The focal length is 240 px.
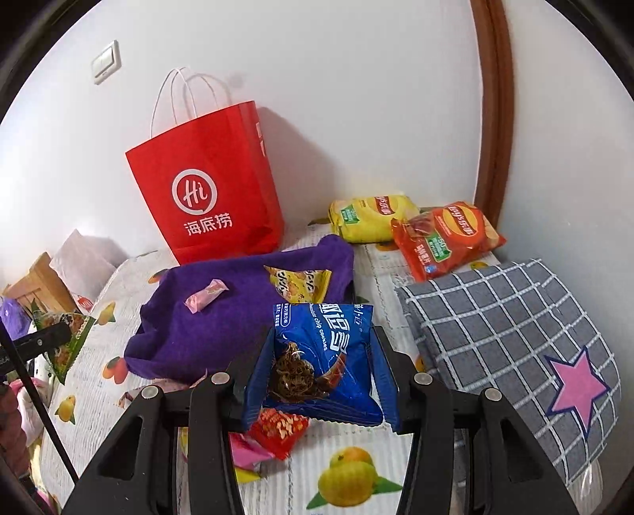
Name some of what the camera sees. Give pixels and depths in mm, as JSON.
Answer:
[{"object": "purple cloth", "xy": [222, 329], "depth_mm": 319}, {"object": "blue chocolate chip cookie packet", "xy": [325, 356], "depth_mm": 103}, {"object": "grey checked cloth", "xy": [507, 340], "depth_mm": 213}]

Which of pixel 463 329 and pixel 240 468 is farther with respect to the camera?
pixel 463 329

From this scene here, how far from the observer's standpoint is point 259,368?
8.3 centimetres

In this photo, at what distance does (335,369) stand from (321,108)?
0.438 m

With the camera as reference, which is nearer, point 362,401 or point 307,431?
point 362,401

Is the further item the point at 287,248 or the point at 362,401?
the point at 287,248

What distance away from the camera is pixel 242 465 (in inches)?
5.59

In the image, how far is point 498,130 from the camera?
1.153ft

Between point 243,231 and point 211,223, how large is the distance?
62mm

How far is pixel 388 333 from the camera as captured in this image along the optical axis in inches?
11.20

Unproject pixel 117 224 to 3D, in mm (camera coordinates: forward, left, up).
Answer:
(490, 566, 123)

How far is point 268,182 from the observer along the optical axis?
42.0 cm

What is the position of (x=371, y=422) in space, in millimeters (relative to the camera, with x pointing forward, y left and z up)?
(96, -23, -71)

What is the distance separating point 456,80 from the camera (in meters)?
0.324

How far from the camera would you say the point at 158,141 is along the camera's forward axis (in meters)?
0.282

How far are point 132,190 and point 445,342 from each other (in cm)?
67.9

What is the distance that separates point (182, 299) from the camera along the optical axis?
37.3cm

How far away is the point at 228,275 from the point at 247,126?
24.3cm
